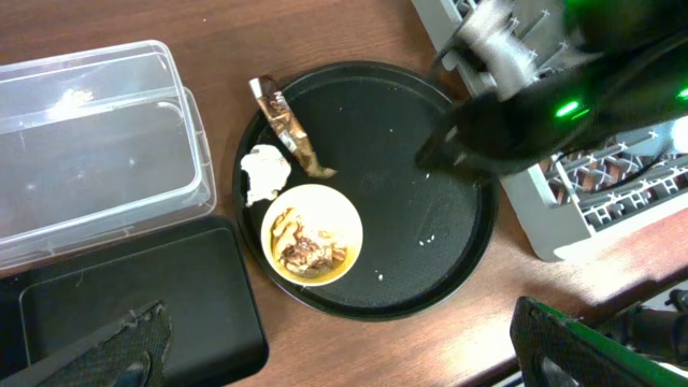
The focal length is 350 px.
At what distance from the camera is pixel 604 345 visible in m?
0.07

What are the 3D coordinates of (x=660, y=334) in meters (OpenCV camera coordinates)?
(0.381, 0.170, 0.418)

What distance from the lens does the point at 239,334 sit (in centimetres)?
42.3

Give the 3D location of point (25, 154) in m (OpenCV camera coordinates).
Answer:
(-0.410, -0.051, 0.443)

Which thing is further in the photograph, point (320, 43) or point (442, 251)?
point (320, 43)

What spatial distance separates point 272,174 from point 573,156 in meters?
0.45

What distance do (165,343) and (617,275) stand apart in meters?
0.61

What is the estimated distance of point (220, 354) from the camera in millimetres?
415

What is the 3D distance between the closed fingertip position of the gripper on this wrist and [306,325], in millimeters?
369

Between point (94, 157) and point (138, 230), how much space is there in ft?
0.40

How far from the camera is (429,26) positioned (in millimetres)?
559

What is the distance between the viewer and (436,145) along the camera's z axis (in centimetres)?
29.6

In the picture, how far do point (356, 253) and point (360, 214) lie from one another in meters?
0.07

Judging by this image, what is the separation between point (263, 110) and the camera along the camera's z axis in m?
0.47

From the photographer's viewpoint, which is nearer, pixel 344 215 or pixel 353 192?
pixel 344 215

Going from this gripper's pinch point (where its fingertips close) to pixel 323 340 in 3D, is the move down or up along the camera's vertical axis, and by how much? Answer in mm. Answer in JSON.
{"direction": "down", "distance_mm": 149}

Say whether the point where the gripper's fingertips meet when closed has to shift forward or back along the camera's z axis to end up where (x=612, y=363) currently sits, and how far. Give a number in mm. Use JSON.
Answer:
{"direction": "back", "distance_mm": 33}

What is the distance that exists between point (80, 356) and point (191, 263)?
40.3cm

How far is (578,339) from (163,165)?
1.608ft

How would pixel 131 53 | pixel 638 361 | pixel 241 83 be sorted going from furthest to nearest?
1. pixel 241 83
2. pixel 131 53
3. pixel 638 361

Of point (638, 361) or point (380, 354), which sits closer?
point (638, 361)

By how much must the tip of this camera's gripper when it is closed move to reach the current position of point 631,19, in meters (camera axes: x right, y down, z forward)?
(0.150, -0.125, 0.085)

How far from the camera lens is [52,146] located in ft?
1.48

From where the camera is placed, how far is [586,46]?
0.650 ft

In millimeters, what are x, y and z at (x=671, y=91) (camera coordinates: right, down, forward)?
(183, -57, 194)

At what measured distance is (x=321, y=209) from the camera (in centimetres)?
45.1

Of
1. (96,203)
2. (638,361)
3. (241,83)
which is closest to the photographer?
(638,361)
